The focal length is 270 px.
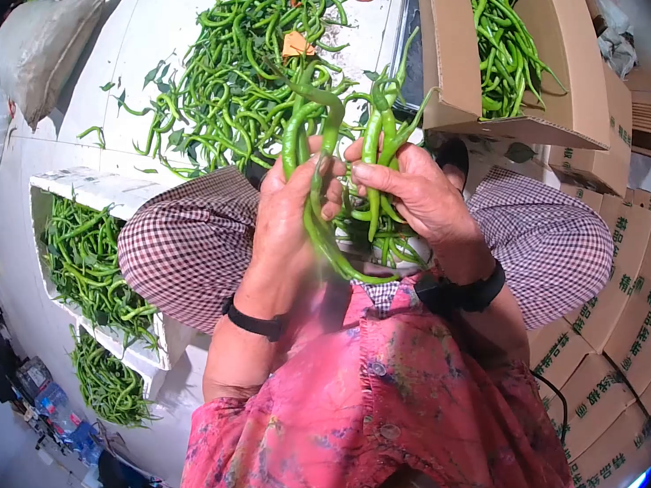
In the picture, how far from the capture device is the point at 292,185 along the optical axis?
0.759 feet

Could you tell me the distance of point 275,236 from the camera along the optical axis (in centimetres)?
23.4

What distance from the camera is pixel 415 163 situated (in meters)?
0.241

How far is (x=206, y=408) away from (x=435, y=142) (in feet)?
2.228

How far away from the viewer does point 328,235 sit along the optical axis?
0.274 meters

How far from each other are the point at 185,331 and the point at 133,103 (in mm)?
678

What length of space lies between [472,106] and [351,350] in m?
0.311

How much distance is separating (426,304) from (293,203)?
0.662 feet

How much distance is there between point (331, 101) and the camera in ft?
0.620

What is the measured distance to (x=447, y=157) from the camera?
583 millimetres

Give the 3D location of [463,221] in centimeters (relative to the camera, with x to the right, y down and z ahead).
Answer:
(13.2, -2.0, 23.5)

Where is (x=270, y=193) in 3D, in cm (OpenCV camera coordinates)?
(-5.2, -4.7, 24.8)

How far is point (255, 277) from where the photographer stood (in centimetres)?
24.9

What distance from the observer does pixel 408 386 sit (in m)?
0.210

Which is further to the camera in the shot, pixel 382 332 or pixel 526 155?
pixel 526 155

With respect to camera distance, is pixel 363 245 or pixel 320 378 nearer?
pixel 320 378

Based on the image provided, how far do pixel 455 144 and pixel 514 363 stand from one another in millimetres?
516

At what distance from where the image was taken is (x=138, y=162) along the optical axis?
62.7cm

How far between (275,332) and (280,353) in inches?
4.46

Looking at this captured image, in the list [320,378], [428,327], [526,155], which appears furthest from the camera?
[526,155]

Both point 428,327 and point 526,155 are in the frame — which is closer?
point 428,327

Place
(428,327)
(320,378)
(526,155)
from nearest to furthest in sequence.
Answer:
(320,378), (428,327), (526,155)

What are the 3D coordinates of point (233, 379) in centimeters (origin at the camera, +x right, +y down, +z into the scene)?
(-11.2, 17.1, 29.3)
